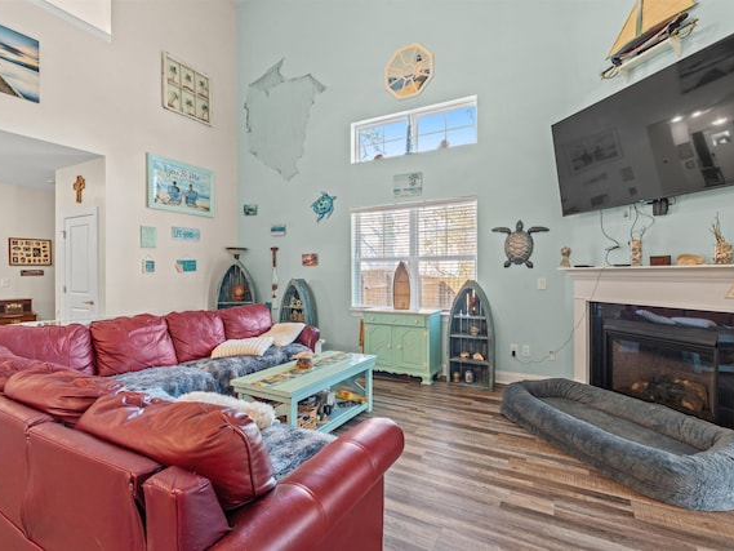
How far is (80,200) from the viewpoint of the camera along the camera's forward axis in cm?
457

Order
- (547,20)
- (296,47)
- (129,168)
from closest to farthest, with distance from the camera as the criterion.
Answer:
(547,20)
(129,168)
(296,47)

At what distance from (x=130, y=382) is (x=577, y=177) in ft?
13.6

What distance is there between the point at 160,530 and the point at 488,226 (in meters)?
3.91

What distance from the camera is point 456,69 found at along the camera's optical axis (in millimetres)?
4262

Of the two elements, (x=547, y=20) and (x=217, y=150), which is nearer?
(x=547, y=20)

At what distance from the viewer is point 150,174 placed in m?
4.75

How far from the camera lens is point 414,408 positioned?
11.1ft

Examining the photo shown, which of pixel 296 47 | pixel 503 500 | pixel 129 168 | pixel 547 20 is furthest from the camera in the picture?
pixel 296 47

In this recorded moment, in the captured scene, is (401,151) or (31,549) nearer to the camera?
(31,549)

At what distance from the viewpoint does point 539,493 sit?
2.04 meters

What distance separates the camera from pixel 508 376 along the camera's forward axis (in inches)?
157

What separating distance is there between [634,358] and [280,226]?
4.54 meters

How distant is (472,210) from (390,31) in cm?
254

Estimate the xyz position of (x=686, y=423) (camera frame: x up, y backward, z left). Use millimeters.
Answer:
(-976, -2380, -2104)

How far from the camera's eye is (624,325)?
3.10 metres

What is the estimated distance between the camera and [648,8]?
282 cm

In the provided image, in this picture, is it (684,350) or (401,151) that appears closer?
(684,350)

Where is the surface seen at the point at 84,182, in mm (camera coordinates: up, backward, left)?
(1122, -4526, 3413)

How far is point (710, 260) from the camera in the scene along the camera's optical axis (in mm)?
2617

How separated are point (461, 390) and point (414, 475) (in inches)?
68.0

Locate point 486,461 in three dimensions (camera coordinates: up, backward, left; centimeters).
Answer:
(-121, -239, -79)

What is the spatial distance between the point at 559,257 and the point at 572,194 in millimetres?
647
